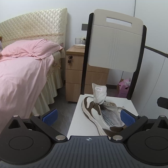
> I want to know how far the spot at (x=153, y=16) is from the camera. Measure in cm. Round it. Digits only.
54
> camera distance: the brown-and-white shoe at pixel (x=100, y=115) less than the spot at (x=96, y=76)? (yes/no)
Yes.
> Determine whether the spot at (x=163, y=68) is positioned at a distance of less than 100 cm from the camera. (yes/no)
Yes.
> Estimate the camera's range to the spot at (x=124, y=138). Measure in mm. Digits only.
55
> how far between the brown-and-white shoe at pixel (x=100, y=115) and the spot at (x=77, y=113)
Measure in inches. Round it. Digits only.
6
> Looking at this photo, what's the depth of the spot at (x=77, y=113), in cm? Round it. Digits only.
46
